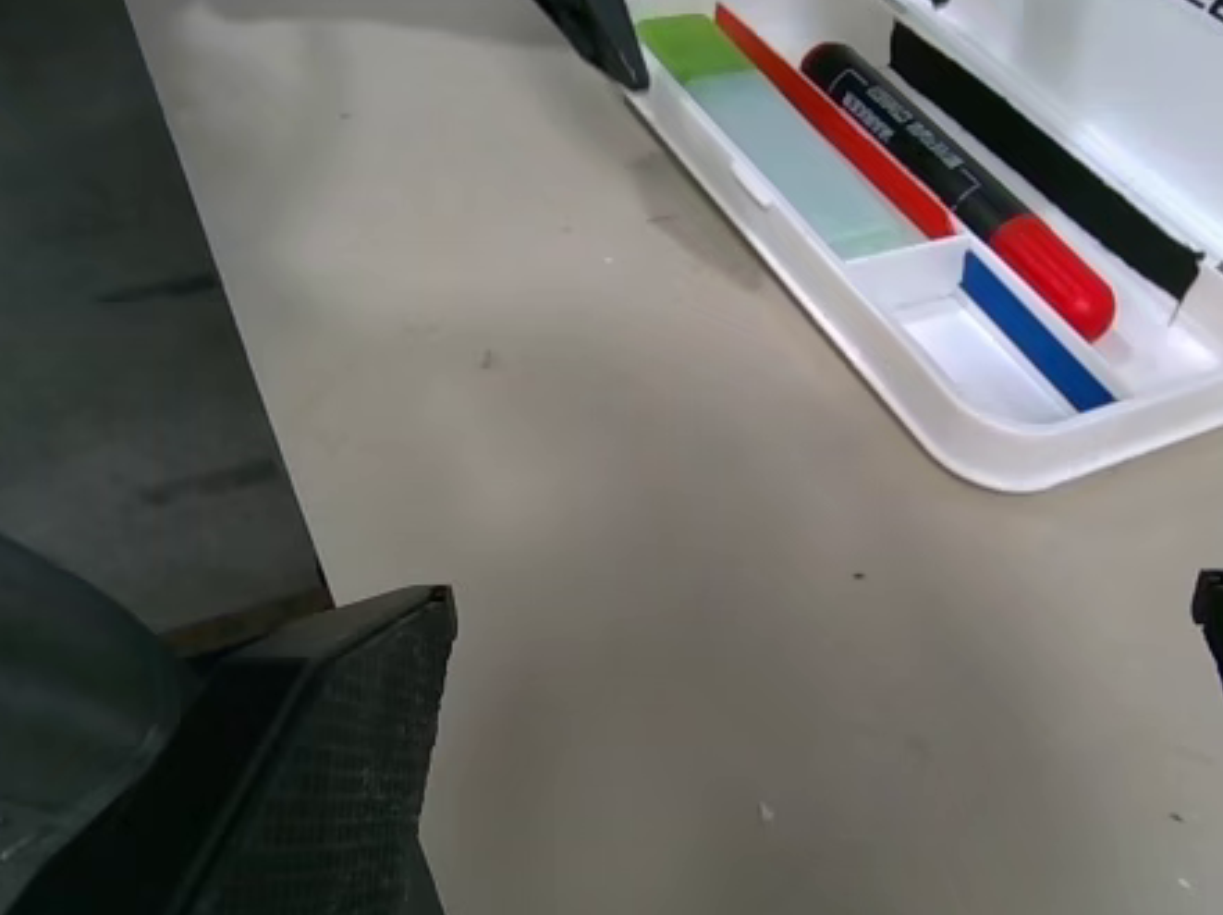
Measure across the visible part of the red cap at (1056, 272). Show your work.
True size ~ 3.5 cm
Opposite edges: (1004, 223), (1108, 322)
Size in pixels = sqrt((1108 - 1004)**2 + (322 - 223)**2) = 144 px
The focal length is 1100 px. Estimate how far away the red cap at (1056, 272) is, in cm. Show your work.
Distance from the camera = focal length * true size / size in pixels = 1100 * 3.5 / 144 = 26.7 cm
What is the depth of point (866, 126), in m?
0.287
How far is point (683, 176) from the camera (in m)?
0.294
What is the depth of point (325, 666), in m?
0.074
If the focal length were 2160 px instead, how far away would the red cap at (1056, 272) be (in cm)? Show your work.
Distance from the camera = focal length * true size / size in pixels = 2160 * 3.5 / 144 = 52.5 cm
